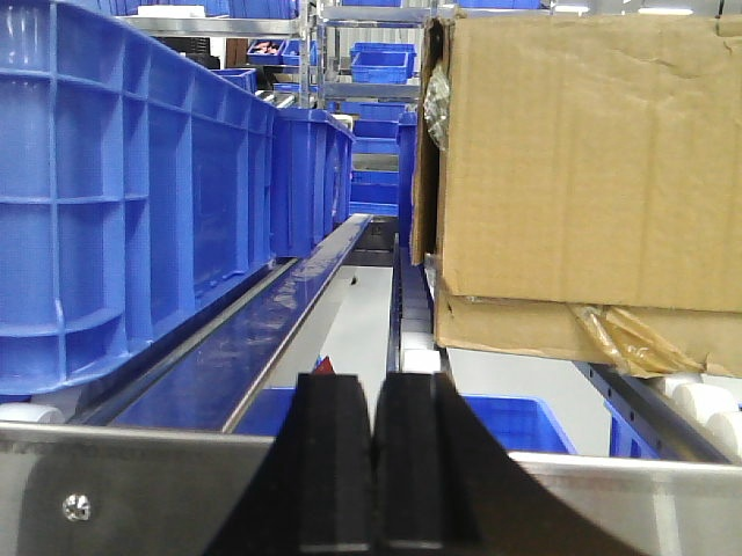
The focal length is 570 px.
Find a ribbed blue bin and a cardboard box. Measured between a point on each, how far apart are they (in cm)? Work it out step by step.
Ribbed blue bin: pixel (135, 155), depth ≈ 29.3 cm
Cardboard box: pixel (583, 188), depth ≈ 31.8 cm
Offset in the image plane ≈ 24.0 cm
Depth offset = 31.8 - 29.3 = 2.5 cm
Straight-line distance = √(offset in the image plane² + depth offset²) = √(24.0² + 2.5²) = 24.1 cm
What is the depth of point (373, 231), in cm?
115.9
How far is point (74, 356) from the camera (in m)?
0.260
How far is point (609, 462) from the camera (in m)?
0.199
